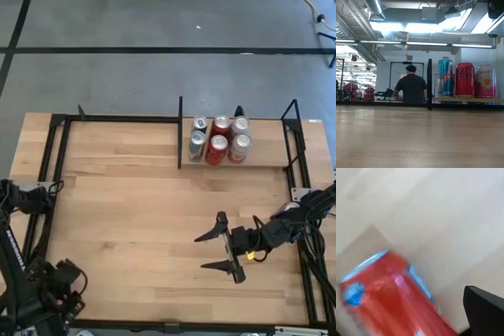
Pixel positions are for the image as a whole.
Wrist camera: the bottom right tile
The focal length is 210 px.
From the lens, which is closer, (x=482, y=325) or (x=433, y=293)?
(x=482, y=325)

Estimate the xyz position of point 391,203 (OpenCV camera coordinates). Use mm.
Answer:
(-29, -48, 210)

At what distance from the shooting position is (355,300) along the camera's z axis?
0.530ft

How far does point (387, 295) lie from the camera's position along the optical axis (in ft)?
0.526

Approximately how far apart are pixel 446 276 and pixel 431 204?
0.074 metres

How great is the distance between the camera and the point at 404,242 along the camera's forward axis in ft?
0.713

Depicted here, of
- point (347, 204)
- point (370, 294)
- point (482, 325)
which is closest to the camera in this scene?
point (482, 325)

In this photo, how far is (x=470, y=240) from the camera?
0.724 feet

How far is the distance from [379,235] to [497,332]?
0.504ft

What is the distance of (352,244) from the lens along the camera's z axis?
215 mm

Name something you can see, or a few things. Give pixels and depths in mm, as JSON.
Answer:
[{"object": "red can", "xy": [392, 314], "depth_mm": 161}]

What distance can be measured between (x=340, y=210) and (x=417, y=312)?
12.8 cm

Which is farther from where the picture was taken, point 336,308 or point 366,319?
point 336,308

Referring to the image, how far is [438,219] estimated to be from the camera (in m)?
0.216

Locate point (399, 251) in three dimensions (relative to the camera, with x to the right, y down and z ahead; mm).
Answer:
(-22, -1, 218)

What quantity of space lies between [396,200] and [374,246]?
0.170 feet

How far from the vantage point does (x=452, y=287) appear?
227mm

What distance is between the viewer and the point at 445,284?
0.744 ft
